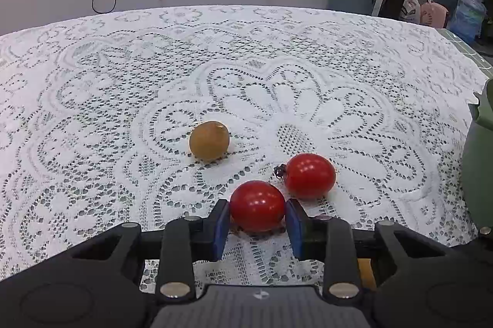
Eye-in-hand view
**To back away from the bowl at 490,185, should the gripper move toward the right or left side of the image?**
left

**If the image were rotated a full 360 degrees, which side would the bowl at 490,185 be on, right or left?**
right

